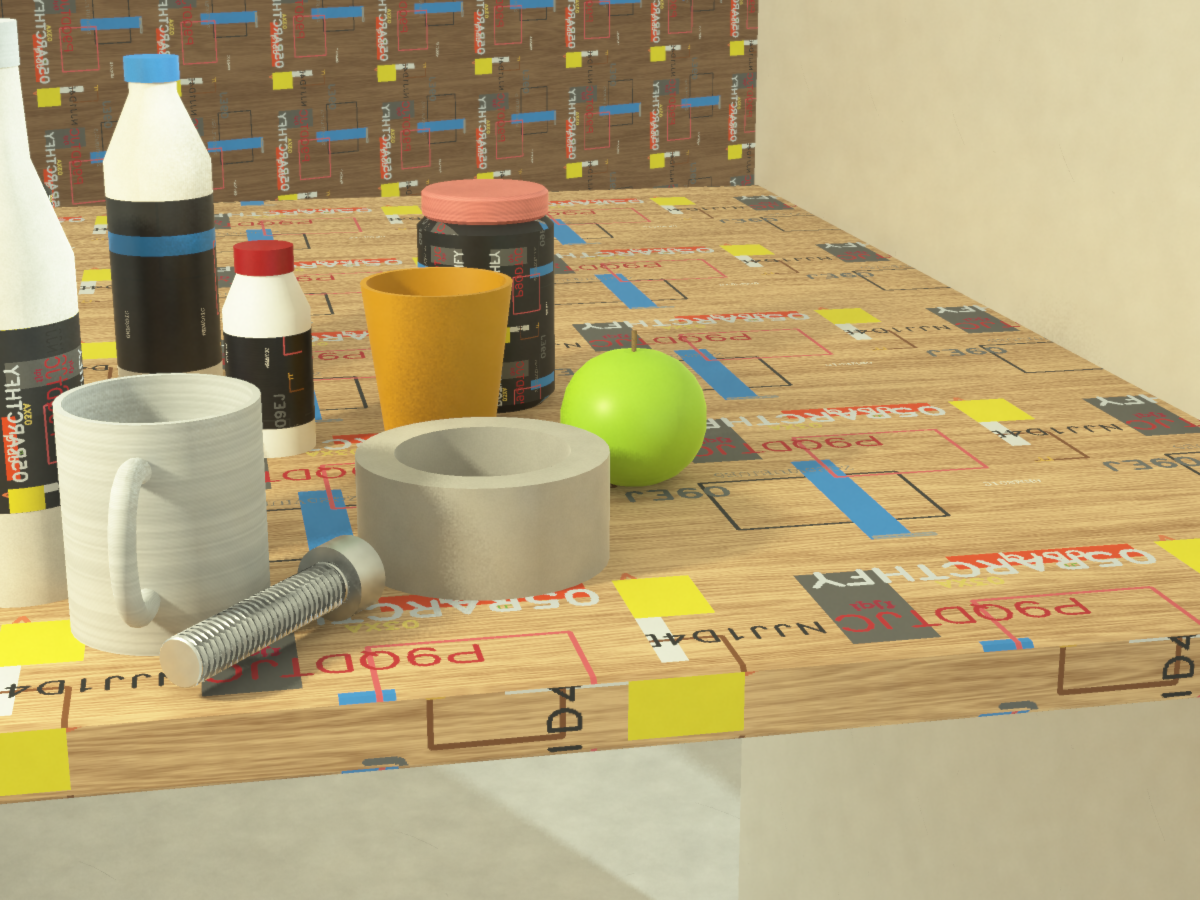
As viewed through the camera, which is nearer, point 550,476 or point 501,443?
point 550,476

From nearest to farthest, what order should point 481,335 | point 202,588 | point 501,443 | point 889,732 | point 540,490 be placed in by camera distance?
point 202,588, point 540,490, point 501,443, point 481,335, point 889,732

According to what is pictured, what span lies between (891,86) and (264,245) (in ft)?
2.21

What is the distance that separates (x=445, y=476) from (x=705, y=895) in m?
1.56

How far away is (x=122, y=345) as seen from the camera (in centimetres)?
110.8

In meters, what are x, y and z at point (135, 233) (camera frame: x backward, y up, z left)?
(-1.082, 0.120, 0.257)

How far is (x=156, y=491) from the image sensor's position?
72.5 centimetres

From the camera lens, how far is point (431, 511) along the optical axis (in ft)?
2.60

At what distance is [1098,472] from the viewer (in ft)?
3.19

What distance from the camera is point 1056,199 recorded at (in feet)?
4.03

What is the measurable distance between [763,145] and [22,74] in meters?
2.98

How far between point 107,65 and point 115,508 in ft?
13.24

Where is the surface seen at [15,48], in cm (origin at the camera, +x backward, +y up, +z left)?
(-75.7, 15.6, 22.7)

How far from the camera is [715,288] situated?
1.41 metres

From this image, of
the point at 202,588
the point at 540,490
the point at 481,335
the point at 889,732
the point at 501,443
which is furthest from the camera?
the point at 889,732

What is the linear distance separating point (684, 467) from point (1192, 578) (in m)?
0.24

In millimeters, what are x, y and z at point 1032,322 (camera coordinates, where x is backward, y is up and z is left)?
(-1274, 83, -282)

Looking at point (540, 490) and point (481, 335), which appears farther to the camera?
point (481, 335)

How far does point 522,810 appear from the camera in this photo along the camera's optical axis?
247.9cm

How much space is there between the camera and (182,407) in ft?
2.60

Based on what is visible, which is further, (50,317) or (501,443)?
(501,443)

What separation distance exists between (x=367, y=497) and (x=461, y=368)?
0.542 ft

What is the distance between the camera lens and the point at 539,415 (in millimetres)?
1075
